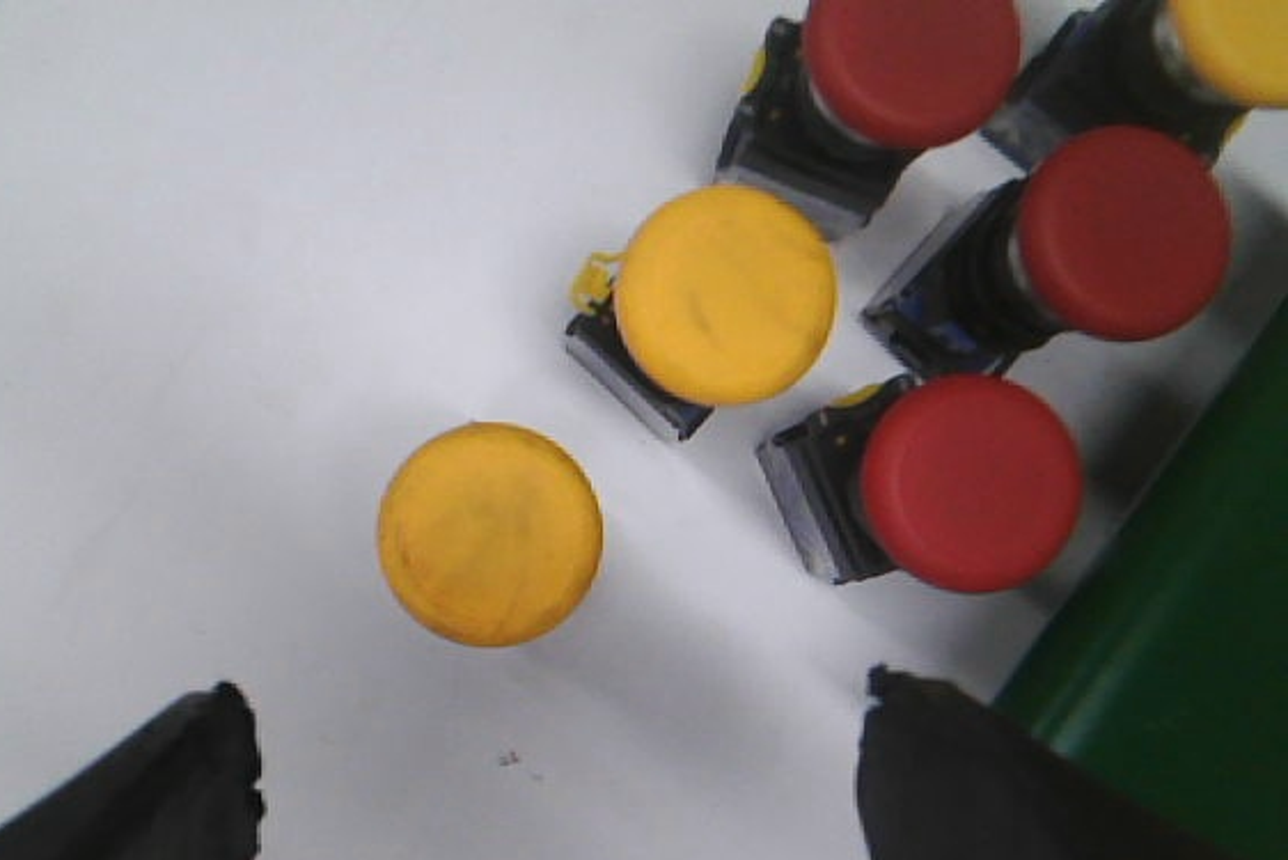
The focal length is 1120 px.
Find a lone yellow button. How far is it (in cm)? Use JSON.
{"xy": [489, 535], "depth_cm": 19.3}
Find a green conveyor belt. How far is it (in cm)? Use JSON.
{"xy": [1174, 666], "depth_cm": 20.8}
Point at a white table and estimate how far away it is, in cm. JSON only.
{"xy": [122, 345], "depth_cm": 25.7}
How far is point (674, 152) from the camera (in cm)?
26.6
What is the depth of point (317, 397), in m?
0.26
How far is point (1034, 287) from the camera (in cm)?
20.6
